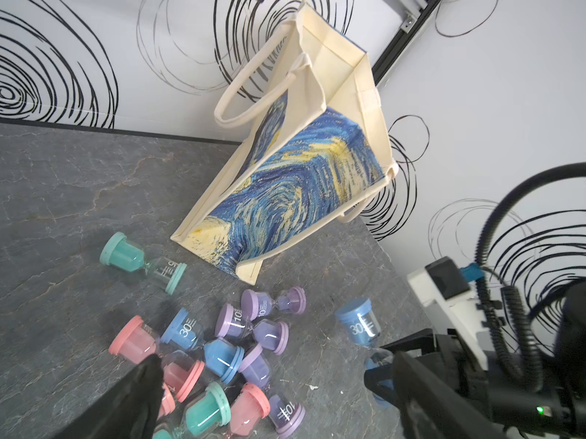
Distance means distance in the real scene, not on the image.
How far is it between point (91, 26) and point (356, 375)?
68.5 centimetres

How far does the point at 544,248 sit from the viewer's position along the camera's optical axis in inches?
21.14

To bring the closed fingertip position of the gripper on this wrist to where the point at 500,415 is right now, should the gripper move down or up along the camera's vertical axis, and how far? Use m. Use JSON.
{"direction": "down", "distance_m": 0.105}

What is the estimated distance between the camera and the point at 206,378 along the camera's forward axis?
0.312 meters

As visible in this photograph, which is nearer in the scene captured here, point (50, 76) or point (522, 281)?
point (50, 76)

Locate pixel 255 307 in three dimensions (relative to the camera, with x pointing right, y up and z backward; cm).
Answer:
(-5.7, -12.3, -36.2)

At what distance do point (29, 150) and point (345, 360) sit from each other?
601 mm

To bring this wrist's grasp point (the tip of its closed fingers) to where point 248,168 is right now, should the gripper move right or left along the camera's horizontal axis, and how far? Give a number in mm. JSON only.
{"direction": "left", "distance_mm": 46}

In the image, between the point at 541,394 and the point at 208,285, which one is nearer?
the point at 541,394

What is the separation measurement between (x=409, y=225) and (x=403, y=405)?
2.284 ft

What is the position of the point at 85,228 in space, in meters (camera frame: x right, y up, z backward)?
(-0.294, -0.012, -0.327)

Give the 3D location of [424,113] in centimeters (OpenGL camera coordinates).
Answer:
(33.8, 25.6, -66.6)

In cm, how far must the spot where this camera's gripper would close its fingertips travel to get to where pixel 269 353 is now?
31.7

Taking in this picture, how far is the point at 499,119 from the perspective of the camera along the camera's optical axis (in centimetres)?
56.5

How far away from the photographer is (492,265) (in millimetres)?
600

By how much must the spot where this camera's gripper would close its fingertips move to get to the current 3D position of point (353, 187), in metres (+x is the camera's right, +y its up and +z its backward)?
(0.074, 0.085, -0.192)

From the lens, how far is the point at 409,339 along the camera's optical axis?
300 mm

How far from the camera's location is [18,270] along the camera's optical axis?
26.4 cm

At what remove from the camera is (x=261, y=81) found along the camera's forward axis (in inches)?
22.86

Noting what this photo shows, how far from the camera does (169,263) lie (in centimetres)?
32.7

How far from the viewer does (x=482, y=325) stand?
0.239 meters

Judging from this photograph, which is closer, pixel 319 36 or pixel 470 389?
pixel 470 389

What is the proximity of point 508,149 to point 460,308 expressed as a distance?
1.602 ft

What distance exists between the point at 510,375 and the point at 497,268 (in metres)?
0.465

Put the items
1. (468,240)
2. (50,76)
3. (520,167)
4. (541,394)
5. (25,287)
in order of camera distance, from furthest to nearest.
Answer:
(468,240), (520,167), (50,76), (25,287), (541,394)

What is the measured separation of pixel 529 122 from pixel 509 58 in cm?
13.4

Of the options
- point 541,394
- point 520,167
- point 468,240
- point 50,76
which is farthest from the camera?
point 468,240
